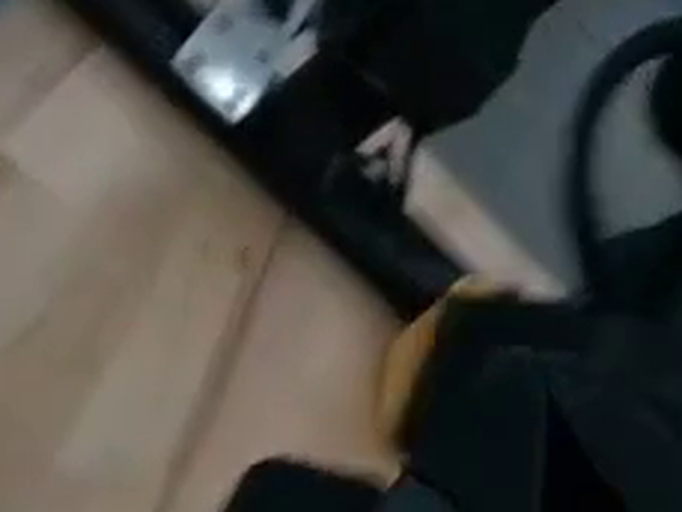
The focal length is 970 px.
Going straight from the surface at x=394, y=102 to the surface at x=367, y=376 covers 154mm.
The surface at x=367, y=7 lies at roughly 517mm from the camera.
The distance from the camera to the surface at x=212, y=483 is 431mm.
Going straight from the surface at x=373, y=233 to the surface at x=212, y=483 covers 211mm.
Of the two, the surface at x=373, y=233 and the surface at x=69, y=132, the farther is the surface at x=373, y=233.
